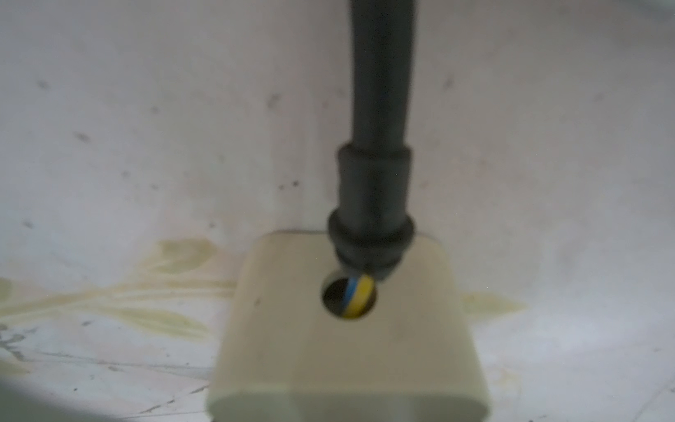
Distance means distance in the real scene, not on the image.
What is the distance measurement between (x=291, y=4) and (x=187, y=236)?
1.90 inches

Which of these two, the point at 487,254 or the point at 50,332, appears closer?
the point at 487,254

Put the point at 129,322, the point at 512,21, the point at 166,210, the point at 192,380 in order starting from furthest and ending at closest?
the point at 192,380, the point at 129,322, the point at 166,210, the point at 512,21

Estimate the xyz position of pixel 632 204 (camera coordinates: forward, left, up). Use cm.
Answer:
(5.5, -6.0, 0.1)

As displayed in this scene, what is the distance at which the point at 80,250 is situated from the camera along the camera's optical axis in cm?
6.5

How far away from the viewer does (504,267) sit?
0.067 metres

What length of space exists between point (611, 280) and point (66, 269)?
0.451 ft

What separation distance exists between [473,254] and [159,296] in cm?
8.2

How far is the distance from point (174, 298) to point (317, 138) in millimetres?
61

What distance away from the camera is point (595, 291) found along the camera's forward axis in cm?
7.2

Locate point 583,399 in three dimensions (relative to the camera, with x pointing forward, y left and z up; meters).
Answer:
(0.122, -0.112, -0.081)

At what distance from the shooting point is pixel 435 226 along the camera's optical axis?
0.060 meters

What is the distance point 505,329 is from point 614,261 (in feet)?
0.112

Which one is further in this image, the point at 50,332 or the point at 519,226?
the point at 50,332

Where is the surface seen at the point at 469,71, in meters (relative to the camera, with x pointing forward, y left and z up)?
(0.041, -0.020, 0.019)

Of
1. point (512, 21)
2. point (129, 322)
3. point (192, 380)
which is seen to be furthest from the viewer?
point (192, 380)

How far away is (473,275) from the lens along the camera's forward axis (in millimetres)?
69

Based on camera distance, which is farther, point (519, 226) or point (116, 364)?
point (116, 364)

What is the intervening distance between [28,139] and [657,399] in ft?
0.754

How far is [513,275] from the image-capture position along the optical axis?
69 mm

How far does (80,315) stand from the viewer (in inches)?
3.25

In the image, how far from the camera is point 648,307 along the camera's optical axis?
7.7cm

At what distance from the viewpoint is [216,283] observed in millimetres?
72
